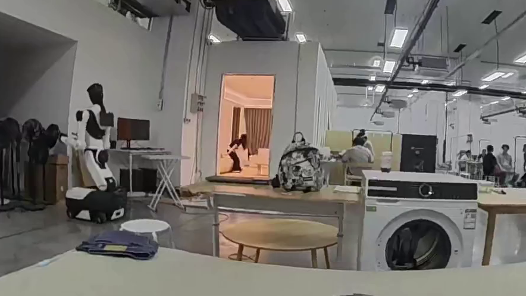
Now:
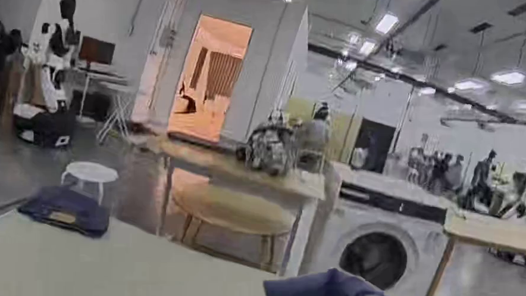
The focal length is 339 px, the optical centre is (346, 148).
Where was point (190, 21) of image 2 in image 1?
[214, 84]
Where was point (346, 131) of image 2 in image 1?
[389, 151]
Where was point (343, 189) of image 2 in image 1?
[371, 187]
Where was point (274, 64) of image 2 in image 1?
[302, 104]
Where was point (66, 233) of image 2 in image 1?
[117, 259]
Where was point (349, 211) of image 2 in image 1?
[381, 206]
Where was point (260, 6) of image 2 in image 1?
[276, 53]
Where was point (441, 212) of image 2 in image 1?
[471, 187]
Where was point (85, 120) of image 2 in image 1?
[137, 194]
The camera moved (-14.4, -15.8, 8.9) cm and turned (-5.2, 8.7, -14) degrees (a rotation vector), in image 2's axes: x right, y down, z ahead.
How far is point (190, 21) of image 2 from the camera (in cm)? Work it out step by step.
In image 1: (214, 84)
Lens distortion: too large to triangulate
Depth by eye ≈ 591.5 cm
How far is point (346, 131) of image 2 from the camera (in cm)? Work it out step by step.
In image 1: (389, 151)
Lens distortion: small
Corrected for the turn = (389, 151) rotated by (5.2, -8.7, 14) degrees = (340, 125)
Shift in x = 340 − 346 = -6 px, too small to triangulate
Depth by eye ≈ 833.2 cm
